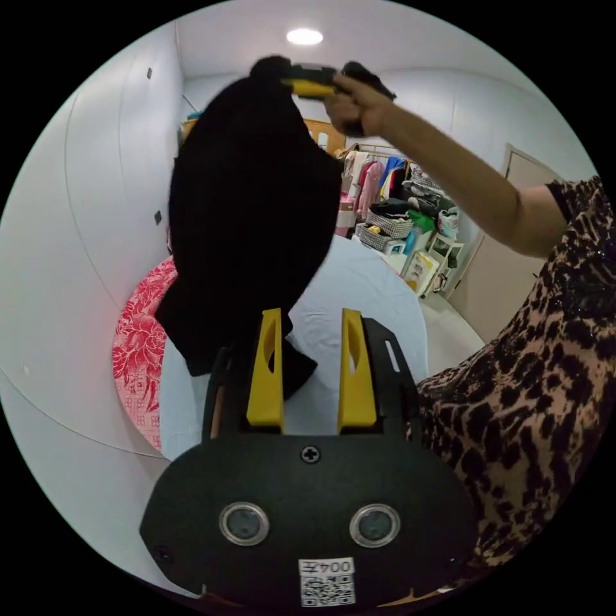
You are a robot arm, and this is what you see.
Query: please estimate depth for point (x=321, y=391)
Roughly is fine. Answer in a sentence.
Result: It's roughly 46 cm from the lens.
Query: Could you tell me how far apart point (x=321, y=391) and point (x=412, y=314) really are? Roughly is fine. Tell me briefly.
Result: Roughly 51 cm in a straight line.
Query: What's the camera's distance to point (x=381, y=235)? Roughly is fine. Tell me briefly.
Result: About 174 cm.
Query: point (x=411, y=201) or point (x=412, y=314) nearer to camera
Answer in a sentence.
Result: That would be point (x=412, y=314).
